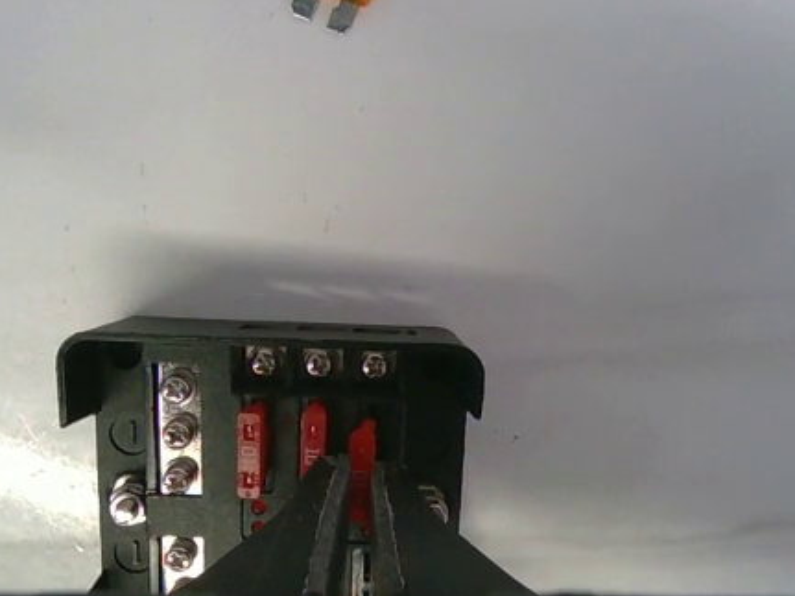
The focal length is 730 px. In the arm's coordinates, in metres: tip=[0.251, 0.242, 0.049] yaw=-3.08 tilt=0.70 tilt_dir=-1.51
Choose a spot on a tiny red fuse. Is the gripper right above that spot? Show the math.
Tiny red fuse: at (364, 436)
Spot straight below the gripper: (351, 431)
Error right in the image: about 0.003 m
Error up in the image: about 0.006 m
Image right, in the arm's axes = (cos(yaw), sin(yaw)) = (cos(-3.08), sin(-3.08)) = (-0.998, -0.062)
Image up, in the arm's axes = (-sin(yaw), cos(yaw)) = (0.062, -0.998)
Move = error right * image right + error up * image up = 0.003 * (-0.998, -0.062) + 0.006 * (0.062, -0.998) = (-0.003, -0.006) m
Goal = tip + move = (0.251, 0.242) + (-0.003, -0.006) = (0.248, 0.236) m
Distance to move = sqrt((-0.003)^2 + (-0.006)^2) = 0.007 m
Lined up (within 0.02 m)? 0.007 < 0.02, so yes
